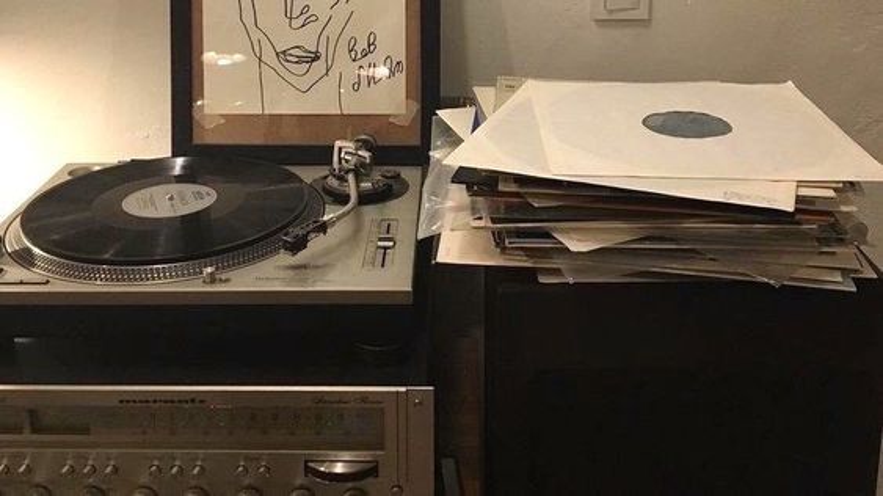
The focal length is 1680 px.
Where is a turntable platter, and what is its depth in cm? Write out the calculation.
Location: (168, 211)
Endpoints: (21, 226), (319, 195)
Apparent size = √((319 − 21)² + (226 − 195)²) = 300 px
Actual size ≈ 30.6 cm
Distance from the camera = focal length × actual size / apparent size = 1680 × 30.6 / 300 = 171.4 cm
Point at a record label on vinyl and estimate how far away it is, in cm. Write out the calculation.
Location: (170, 200)
Endpoints: (123, 206), (217, 195)
Apparent size = √((217 − 123)² + (206 − 195)²) = 95 px
Actual size ≈ 9.8 cm
Distance from the camera = focal length × actual size / apparent size = 1680 × 9.8 / 95 = 173.3 cm
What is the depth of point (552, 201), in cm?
153.1
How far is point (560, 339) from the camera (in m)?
1.545
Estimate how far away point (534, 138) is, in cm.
159.6
